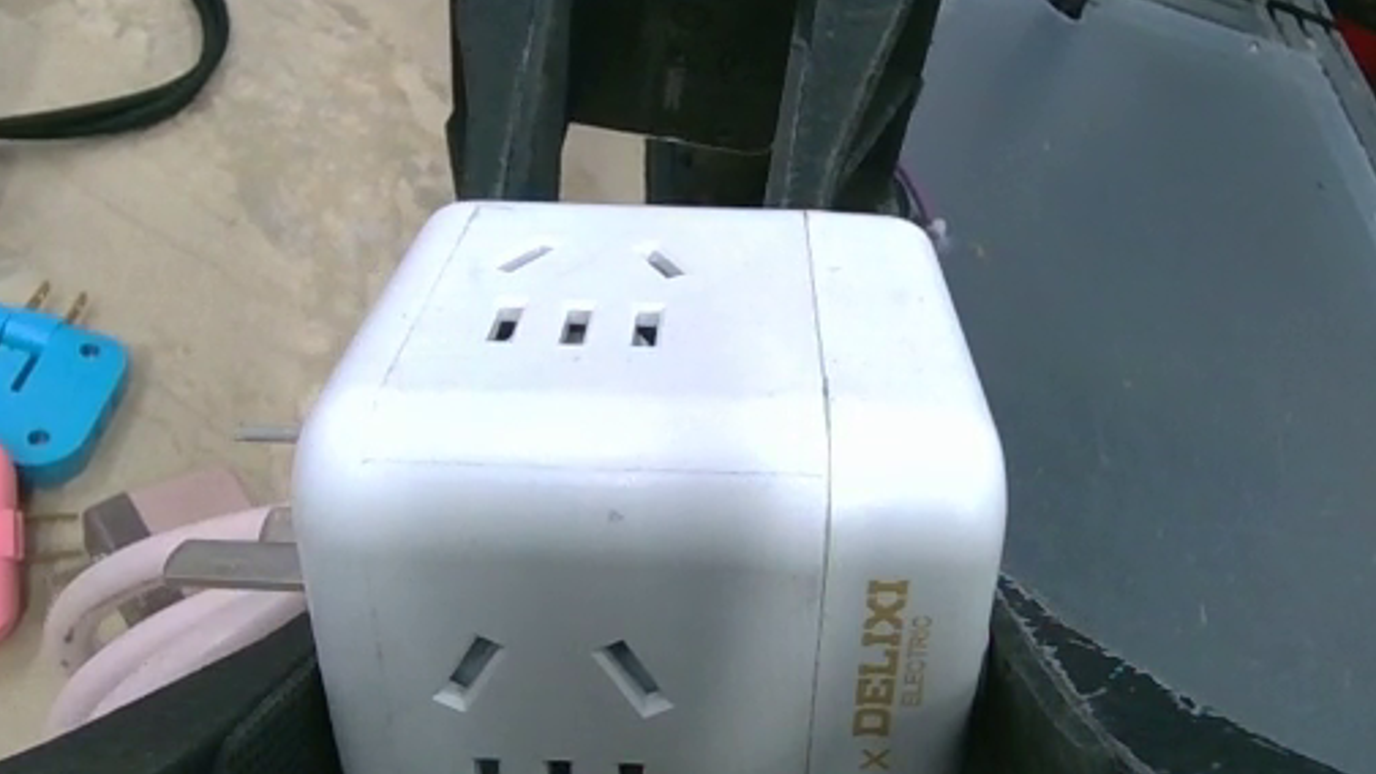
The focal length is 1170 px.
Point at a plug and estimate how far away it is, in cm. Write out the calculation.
Location: (658, 617)
Endpoints: (301, 547), (996, 562)
Span in the image = sqrt((996 - 301)^2 + (562 - 547)^2) = 695 px
Real span ≈ 5.3 cm
Distance from the camera = focal length * real span / span in the image = 1170 * 5.3 / 695 = 8.9 cm
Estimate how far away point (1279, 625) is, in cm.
54.3
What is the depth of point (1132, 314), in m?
0.64
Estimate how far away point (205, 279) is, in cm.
43.7
